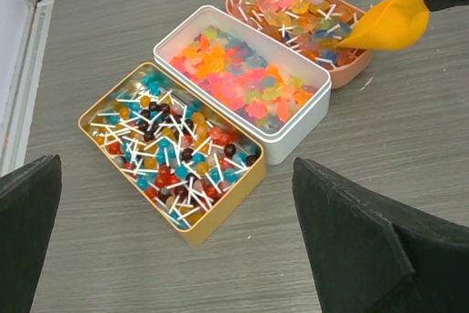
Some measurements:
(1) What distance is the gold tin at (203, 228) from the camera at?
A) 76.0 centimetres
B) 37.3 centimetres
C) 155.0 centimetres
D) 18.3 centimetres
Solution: B) 37.3 centimetres
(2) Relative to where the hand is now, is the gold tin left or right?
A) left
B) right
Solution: B) right
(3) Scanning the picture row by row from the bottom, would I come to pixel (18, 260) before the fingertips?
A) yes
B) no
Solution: A) yes
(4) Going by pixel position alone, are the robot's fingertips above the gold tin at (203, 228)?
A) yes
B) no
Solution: A) yes
